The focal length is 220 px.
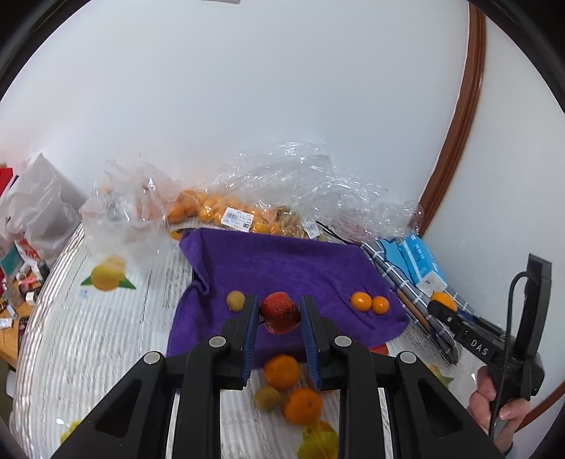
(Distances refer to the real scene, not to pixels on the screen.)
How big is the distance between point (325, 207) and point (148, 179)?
1.273ft

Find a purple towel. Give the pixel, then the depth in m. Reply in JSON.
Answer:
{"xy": [282, 260], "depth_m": 0.387}

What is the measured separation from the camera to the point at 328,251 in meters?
0.420

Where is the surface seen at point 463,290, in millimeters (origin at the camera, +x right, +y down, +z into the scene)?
(622, 151, 524)

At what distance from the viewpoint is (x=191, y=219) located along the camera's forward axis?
0.412m

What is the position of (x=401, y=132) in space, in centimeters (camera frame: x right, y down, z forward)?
(35.4, -32.7, 49.3)

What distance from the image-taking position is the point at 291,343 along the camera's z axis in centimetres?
22.1

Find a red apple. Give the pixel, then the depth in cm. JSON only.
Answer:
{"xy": [280, 313], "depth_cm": 11.7}

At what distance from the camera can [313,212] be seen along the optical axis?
0.483m

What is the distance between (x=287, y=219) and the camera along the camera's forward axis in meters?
0.460

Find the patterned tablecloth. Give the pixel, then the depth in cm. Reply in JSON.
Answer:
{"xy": [105, 335], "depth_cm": 17.6}

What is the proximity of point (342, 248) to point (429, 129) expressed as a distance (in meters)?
0.526

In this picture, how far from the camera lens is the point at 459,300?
0.414 meters

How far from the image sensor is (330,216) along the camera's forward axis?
497 mm

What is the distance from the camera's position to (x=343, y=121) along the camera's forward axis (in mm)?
450

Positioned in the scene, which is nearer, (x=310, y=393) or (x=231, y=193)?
(x=310, y=393)

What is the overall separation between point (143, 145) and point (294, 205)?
366 mm

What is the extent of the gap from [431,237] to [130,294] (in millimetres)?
872

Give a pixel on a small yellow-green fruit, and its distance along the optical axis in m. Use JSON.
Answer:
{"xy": [236, 300], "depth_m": 0.263}

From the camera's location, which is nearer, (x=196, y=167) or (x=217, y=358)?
(x=217, y=358)
